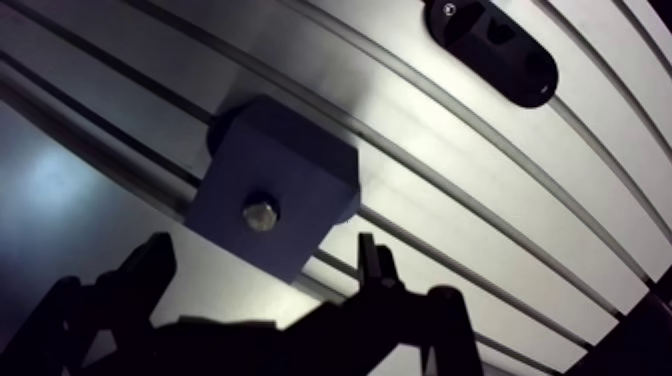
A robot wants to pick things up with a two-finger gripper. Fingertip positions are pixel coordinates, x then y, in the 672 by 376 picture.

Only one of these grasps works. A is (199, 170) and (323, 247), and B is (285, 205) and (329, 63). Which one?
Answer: A

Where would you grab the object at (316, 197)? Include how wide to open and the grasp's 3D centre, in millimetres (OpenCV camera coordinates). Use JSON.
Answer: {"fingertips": [[205, 159], [335, 231]], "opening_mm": 88, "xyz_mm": [-36, -1, 223]}

